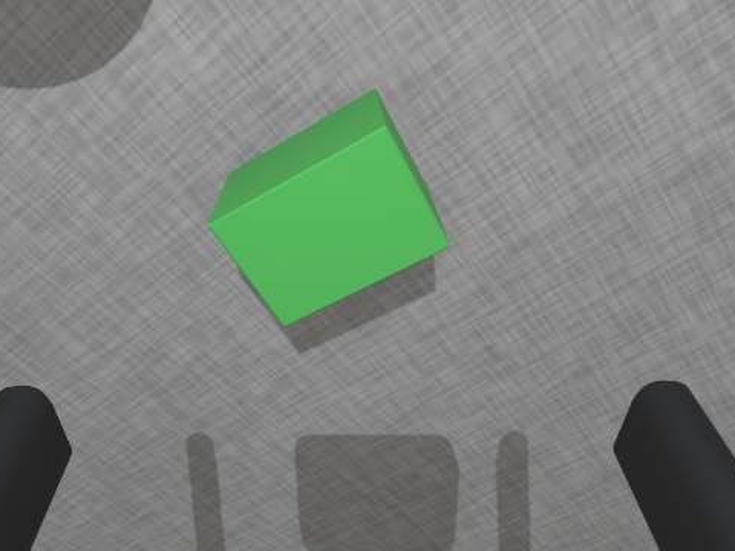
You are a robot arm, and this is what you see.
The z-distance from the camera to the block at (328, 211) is 17 centimetres.
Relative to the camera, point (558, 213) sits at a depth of 23 centimetres.
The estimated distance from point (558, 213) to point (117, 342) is 19 centimetres.
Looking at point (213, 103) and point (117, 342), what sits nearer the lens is point (213, 103).
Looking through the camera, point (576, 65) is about 20 centimetres away.
